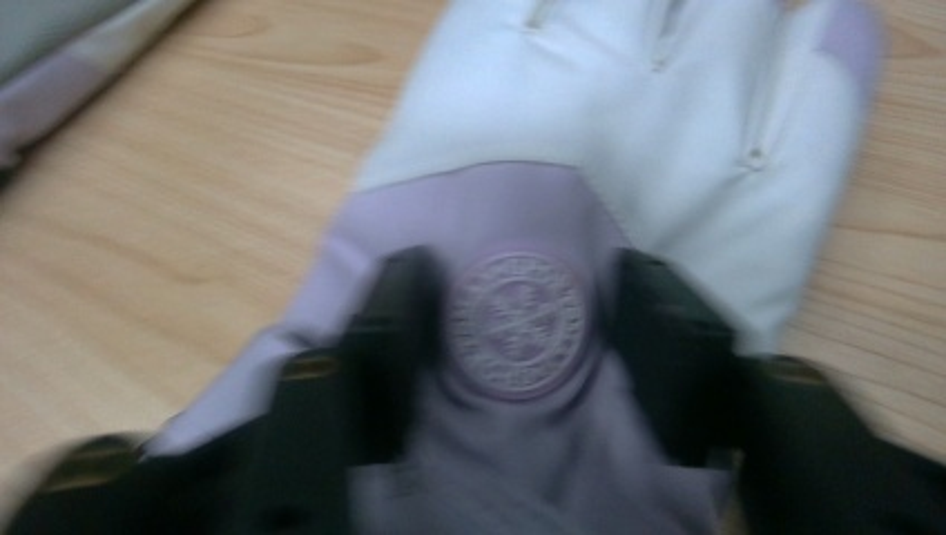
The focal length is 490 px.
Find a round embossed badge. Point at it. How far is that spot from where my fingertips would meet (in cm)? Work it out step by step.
Where the fingertips would meet: at (510, 295), depth: about 11.2 cm
Round embossed badge: at (516, 308), depth: about 9.8 cm
Ahead = object depth - fingertip depth = 9.8 - 11.2 = -1.4 cm
Right of the fingertips: about 0.0 cm
Down from the fingertips: about 0.2 cm
Total distance = sqrt(ahead^2 + right^2 + down^2) = sqrt((-1.4)^2 + 0.0^2 + 0.2^2) = 1.4 cm
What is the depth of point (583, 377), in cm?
9.3
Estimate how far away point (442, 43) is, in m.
0.162
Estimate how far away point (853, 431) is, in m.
0.055
